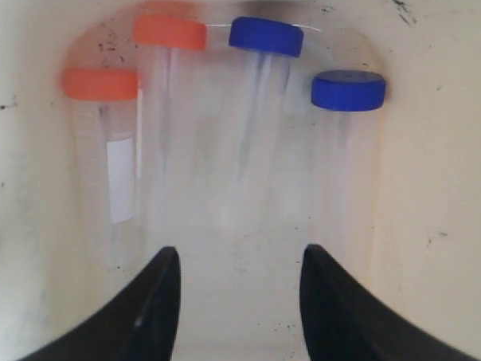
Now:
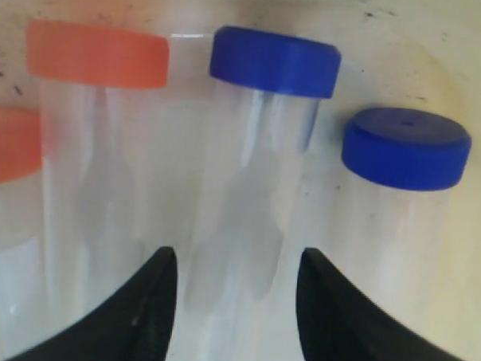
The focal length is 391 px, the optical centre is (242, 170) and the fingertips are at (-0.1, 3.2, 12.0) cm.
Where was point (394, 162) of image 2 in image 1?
[338, 95]
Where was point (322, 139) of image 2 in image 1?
[301, 91]
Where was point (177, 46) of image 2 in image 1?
[211, 31]
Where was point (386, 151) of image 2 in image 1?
[333, 89]
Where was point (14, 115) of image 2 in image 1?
[121, 71]
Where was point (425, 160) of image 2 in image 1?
[357, 93]
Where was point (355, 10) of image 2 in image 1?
[313, 7]
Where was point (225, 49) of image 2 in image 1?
[238, 29]
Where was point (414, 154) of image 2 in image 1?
[350, 90]
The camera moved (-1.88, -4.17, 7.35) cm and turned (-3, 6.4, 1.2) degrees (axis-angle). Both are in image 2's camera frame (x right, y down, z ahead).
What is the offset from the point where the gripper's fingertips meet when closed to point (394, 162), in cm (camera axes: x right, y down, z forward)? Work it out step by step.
Match in image 1: (338, 95)
Lens distortion: small
Without the rotation = (338, 95) rotated by (3, -6.4, -1.2) degrees = (292, 74)
Disparity in x = 292 − 394 = -102 px
Pixels from centre = 292 − 242 = 50 px
Depth = (focal length × move right − pixels from centre × move ahead) / disparity = (391 × (-1.88) − 50 × 7.35) / (-102) = (-735.08 − 367.5) / (-102) = -1102.58 / (-102) = 10.8 cm
Right of the camera = (x − centre x) × depth / focal length = (394 − 242) × 10.8 / 391 = 4.2 cm
Down from the camera = (y − centre y) × depth / focal length = (162 − 170) × 10.8 / 391 = -0.2 cm
From the fingertips = (right, down, depth) − fingertips = (4.2, -0.2, 10.8) − (-0.1, 3.2, 12.0) = (4.3, -3.4, -1.2) cm
If I closed now, would that point be between the fingertips? no
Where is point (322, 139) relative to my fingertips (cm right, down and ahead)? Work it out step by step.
Match in image 1: (301, 91)
Lens distortion: small
Without the rotation = (301, 91) rotated by (3, -6.4, -1.2) degrees = (255, 70)
Disparity in y = 70 − 139 = -69 px
Pixels from centre = 70 − 170 = -100 px
Depth = (focal length × move down − pixels from centre × move ahead) / disparity = (391 × (-4.17) − (-100) × 7.35) / (-69) = (-1630.47 − (-735)) / (-69) = -895.47 / (-69) = 13.0 cm
Right of the camera = (x − centre x) × depth / focal length = (322 − 242) × 13.0 / 391 = 2.7 cm
Down from the camera = (y − centre y) × depth / focal length = (139 − 170) × 13.0 / 391 = -1.0 cm
From the fingertips = (right, down, depth) − fingertips = (2.7, -1.0, 13.0) − (-0.1, 3.2, 12.0) = (2.8, -4.2, 1.0) cm
If I closed now, would that point be between the fingertips? no
